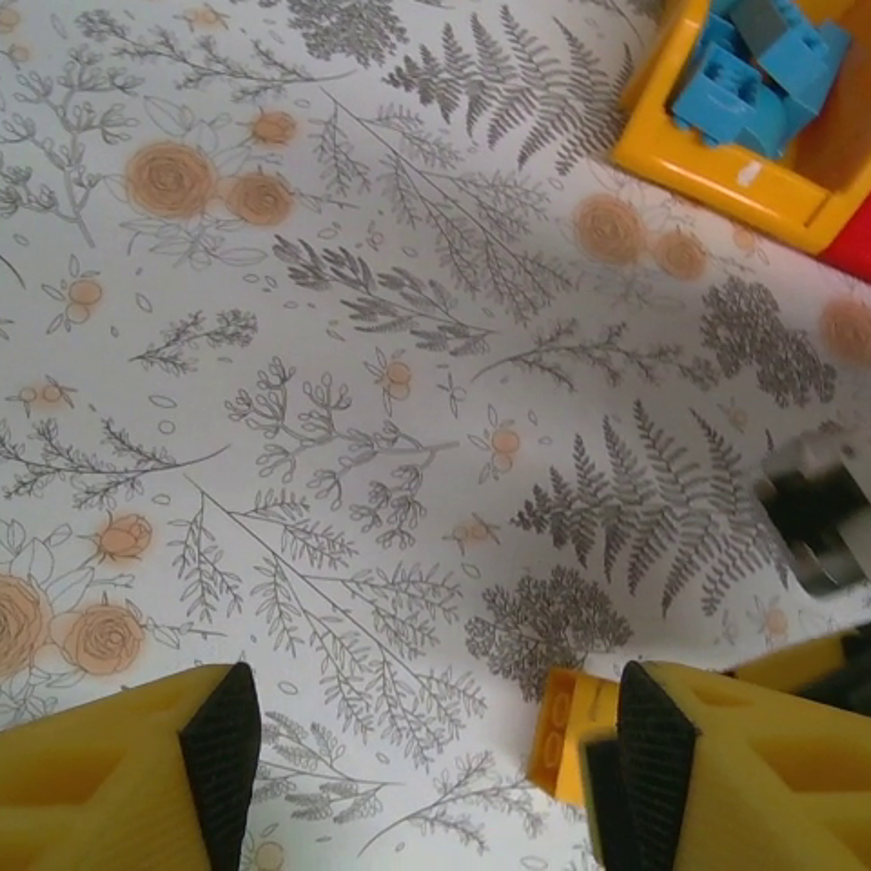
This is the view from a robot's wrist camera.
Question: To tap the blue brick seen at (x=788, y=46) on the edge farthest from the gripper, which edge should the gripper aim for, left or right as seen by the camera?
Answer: right

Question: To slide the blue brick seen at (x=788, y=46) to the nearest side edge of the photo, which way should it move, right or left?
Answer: right

